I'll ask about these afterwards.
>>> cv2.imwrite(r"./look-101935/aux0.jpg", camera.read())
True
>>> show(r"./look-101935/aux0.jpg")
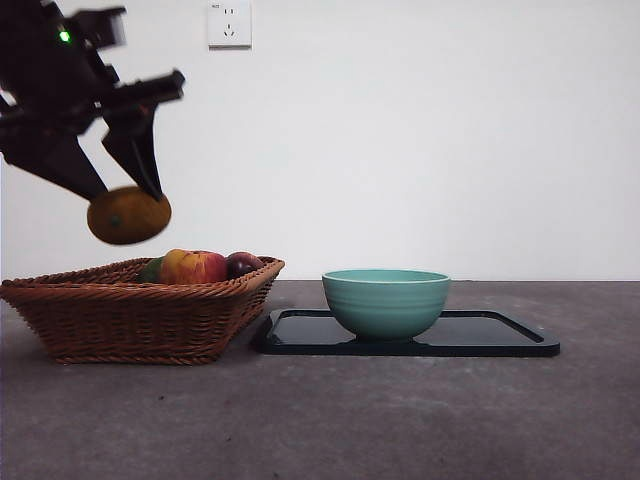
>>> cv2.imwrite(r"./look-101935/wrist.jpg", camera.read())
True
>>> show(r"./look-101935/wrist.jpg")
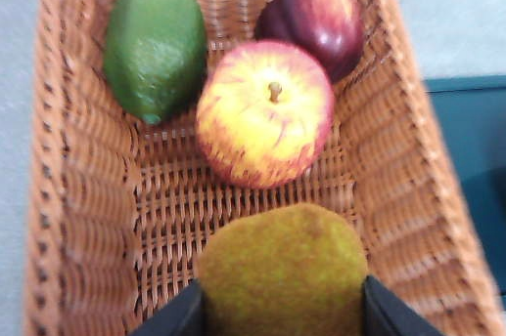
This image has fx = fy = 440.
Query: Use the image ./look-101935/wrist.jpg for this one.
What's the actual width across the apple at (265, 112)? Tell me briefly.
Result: Looks like 65 mm.
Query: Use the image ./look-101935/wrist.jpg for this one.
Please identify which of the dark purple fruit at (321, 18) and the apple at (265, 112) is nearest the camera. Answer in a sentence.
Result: Pretty sure it's the apple.
